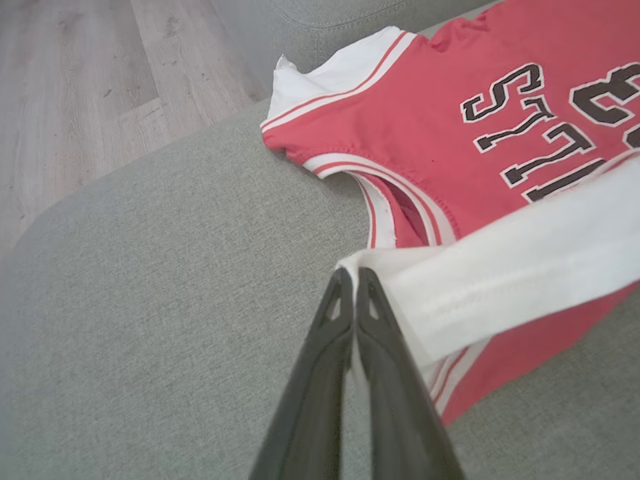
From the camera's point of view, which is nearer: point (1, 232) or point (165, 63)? Point (1, 232).
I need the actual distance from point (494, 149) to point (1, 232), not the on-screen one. Roughly 113.2 cm.
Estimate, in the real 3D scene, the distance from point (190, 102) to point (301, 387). Roughly 104.6 cm.
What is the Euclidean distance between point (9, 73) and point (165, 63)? Roughly 71.8 cm.
